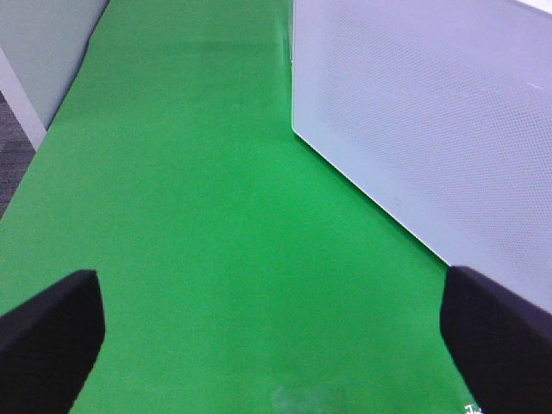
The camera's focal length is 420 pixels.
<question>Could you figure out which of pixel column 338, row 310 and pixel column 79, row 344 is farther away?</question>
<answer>pixel column 338, row 310</answer>
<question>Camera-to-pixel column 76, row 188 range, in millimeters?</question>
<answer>495 mm</answer>
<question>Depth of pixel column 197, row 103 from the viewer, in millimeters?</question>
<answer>595 mm</answer>
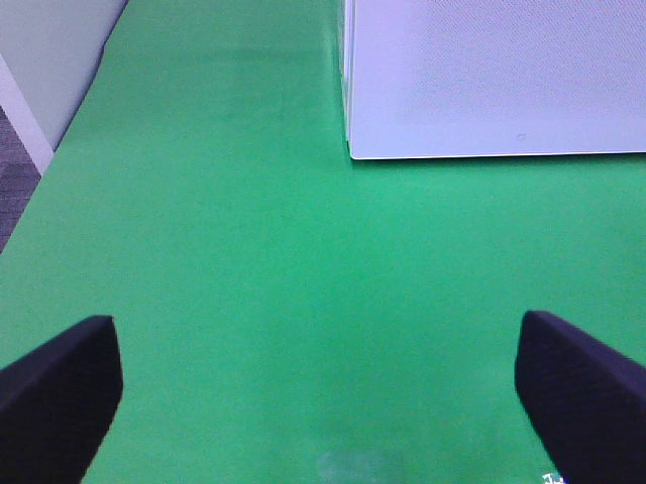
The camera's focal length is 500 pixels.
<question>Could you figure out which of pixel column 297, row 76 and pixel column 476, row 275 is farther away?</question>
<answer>pixel column 297, row 76</answer>
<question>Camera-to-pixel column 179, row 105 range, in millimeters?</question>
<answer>623 mm</answer>
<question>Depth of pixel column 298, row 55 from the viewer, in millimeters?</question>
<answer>690 mm</answer>
